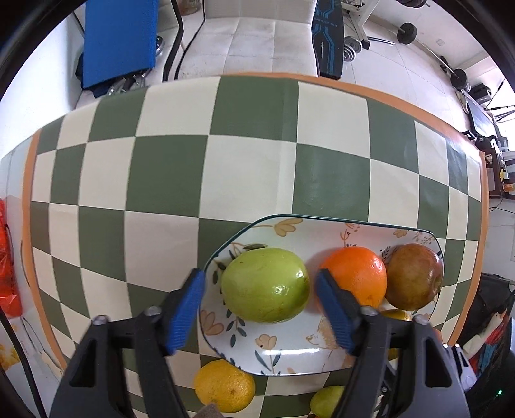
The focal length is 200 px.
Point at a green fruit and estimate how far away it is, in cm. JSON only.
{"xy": [265, 284], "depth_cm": 11.1}
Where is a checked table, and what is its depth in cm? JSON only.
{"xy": [160, 177], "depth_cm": 16.4}
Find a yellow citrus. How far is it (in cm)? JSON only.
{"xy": [225, 386], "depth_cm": 12.8}
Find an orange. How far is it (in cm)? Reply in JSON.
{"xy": [355, 276], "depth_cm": 12.2}
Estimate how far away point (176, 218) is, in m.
0.166
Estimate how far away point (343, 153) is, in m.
0.171
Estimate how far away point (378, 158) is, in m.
0.173
